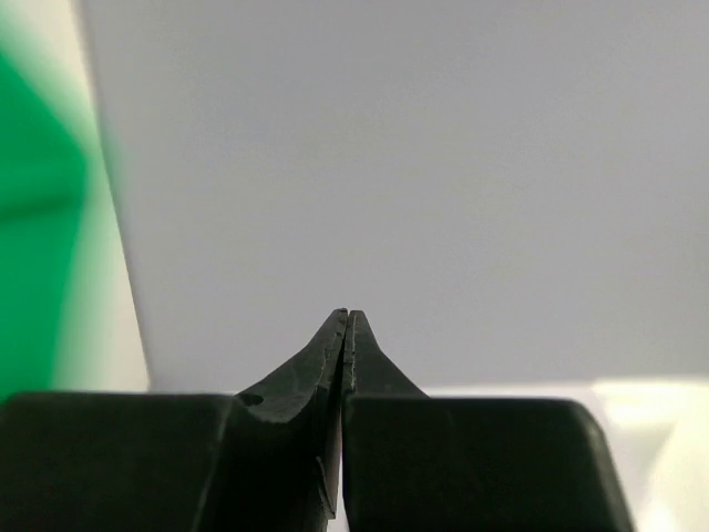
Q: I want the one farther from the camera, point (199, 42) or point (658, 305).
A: point (658, 305)
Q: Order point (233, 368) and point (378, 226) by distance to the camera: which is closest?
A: point (378, 226)
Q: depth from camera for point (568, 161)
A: 49.3 centimetres
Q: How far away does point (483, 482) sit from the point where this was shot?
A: 3.0 centimetres
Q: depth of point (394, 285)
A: 67.5 centimetres
